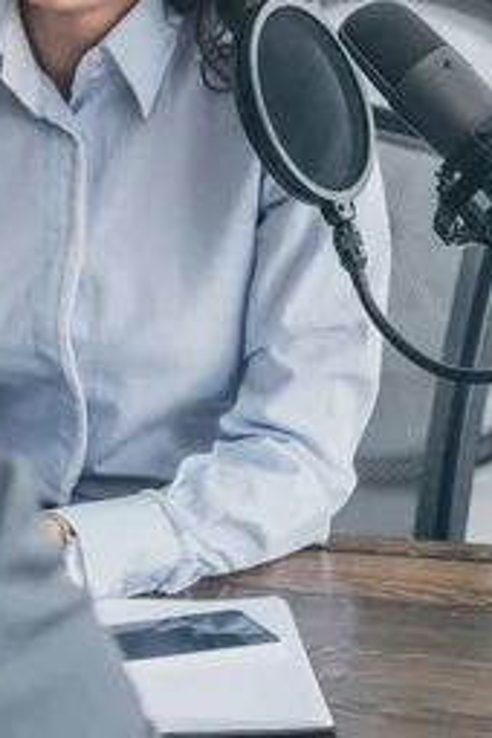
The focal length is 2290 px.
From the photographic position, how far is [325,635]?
4.49ft

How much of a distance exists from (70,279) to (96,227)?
0.05 meters

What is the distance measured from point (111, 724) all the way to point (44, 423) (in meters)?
1.03

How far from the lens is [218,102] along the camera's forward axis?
175 centimetres

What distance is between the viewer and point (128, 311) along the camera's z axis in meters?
1.75

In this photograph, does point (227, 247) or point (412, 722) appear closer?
point (412, 722)

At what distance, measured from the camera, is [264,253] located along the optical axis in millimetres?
1715

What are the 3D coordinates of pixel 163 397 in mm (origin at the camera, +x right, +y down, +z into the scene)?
(-63, 22, 1755)

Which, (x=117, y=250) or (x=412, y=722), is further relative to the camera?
(x=117, y=250)

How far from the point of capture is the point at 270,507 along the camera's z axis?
1.52 meters

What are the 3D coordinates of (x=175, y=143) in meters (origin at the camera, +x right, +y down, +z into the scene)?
(-0.05, -0.17, 1.75)

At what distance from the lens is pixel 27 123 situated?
178 cm

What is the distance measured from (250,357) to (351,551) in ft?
0.87

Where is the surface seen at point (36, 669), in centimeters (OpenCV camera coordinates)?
(-7, 10, 73)

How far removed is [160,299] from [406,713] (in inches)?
21.8

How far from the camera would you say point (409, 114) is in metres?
1.32

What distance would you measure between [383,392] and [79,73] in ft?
1.17

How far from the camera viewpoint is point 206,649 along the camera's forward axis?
1.32 meters

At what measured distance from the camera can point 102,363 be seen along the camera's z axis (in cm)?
176

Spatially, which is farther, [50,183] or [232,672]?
[50,183]

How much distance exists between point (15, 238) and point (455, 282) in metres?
0.34
